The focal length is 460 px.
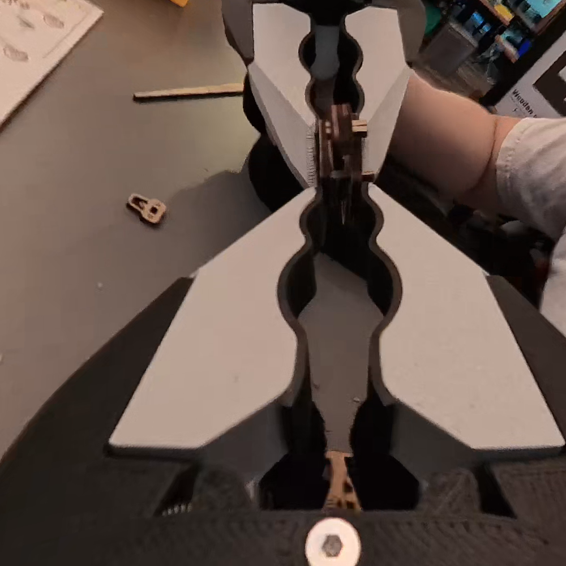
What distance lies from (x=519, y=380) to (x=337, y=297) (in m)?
0.195

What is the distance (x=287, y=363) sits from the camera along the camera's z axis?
7.9 cm

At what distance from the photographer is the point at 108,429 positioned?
0.074 meters

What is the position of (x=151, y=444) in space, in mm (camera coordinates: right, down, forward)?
(-18, 22, 71)

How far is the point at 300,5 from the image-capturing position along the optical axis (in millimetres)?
198

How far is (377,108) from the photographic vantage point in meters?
0.160

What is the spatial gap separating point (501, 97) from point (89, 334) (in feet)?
2.474

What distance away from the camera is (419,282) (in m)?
0.091

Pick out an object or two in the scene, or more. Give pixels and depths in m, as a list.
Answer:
- thin stick (185,92): 0.291 m

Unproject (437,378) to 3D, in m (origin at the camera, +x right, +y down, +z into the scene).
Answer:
(0.025, 0.015, 0.073)

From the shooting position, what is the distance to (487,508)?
0.203 ft

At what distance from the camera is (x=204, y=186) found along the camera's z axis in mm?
256

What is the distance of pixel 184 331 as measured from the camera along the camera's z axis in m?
0.088
